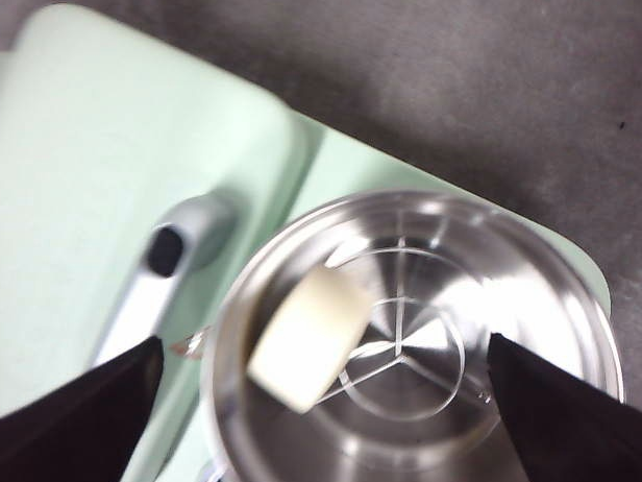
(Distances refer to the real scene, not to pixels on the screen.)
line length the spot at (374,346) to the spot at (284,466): 7 centimeters
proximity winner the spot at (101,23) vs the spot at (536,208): the spot at (101,23)
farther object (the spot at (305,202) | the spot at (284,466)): the spot at (305,202)
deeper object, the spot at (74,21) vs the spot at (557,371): the spot at (74,21)
